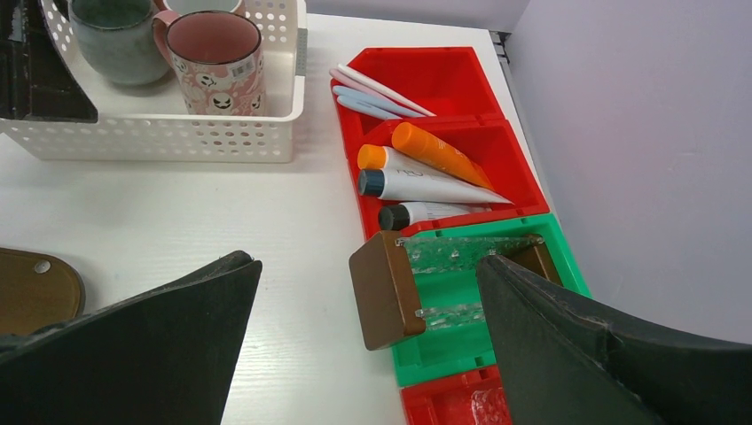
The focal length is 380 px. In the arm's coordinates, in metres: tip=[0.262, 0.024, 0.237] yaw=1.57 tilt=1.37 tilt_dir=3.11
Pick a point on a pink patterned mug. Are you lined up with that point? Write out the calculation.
Pink patterned mug: pixel (207, 40)
Where the gripper would land, going straight down: (330, 349)
Error right in the picture ~ -0.138 m
Error up in the picture ~ 0.257 m
Picture right, in the arm's axes = (cos(yaw), sin(yaw)) = (cos(1.57), sin(1.57)) = (0.001, 1.000)
Picture up, in the arm's axes = (-sin(yaw), cos(yaw)) = (-1.000, 0.001)
Move = error right * picture right + error up * picture up = -0.138 * (0.001, 1.000) + 0.257 * (-1.000, 0.001) = (-0.257, -0.138) m
Goal = tip + move = (0.262, 0.024) + (-0.257, -0.138) = (0.005, -0.114) m
Length of the move = sqrt((-0.257)**2 + (-0.138)**2) = 0.292 m
Lined up (within 0.02 m)? 0.292 >= 0.02, so no
